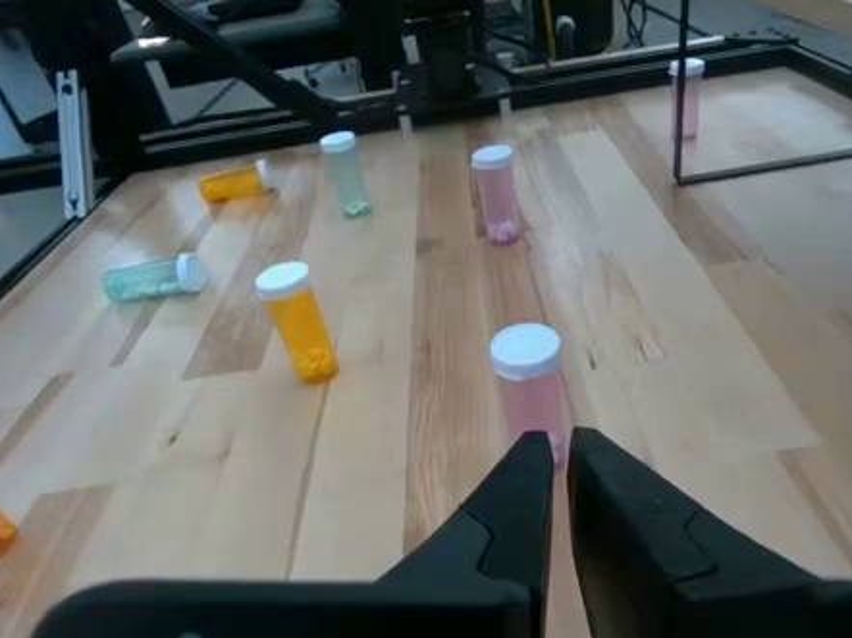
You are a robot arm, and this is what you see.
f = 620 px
Left or right: which direction should I push the cap at (282, 282) to close its gap with the photo's centre line?
A) left
B) right
B

Suppose the image is mirrored across its horizontal midline. Is the cap at (282, 282) then left or right of centre?
A) right
B) left
B

